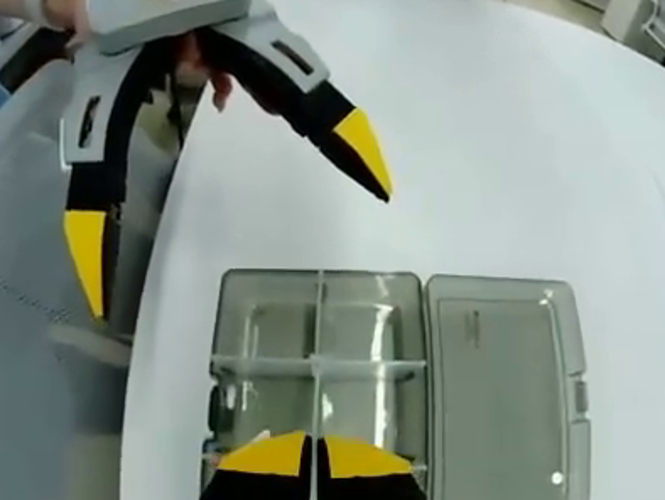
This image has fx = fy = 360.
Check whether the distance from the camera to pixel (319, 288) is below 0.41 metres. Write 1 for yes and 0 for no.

1

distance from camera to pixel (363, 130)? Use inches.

It's 6.9 inches away.

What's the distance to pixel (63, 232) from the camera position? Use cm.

Pixel (63, 232) sits about 21.4 centimetres away.

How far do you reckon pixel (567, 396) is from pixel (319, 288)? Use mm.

Straight line: 181 millimetres.

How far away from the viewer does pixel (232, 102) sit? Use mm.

It's 352 millimetres away.

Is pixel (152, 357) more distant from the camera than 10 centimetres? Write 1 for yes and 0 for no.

1

